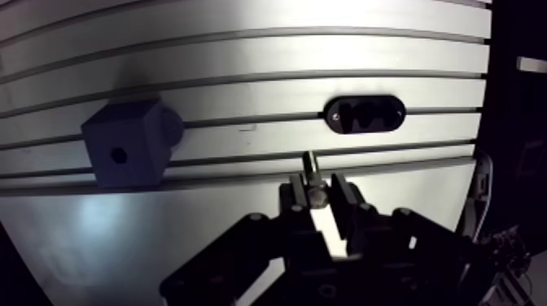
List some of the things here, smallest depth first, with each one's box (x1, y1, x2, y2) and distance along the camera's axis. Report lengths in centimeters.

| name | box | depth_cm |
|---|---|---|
| purple plastic block | [81, 101, 183, 187] | 29.4 |
| black oval plastic part | [323, 95, 406, 134] | 35.2 |

